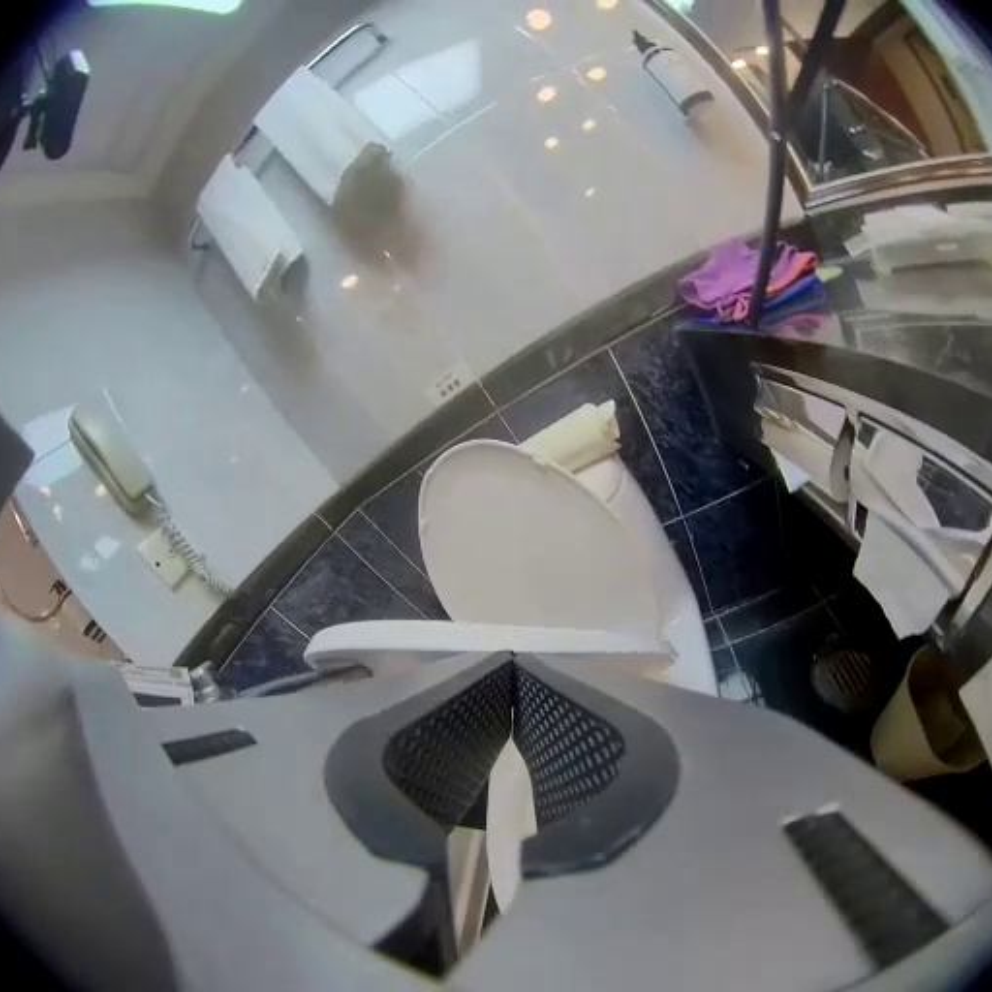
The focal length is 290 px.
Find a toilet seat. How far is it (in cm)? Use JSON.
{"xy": [520, 549], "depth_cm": 43.3}
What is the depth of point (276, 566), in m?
0.47
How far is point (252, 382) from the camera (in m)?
0.54
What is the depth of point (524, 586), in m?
0.45
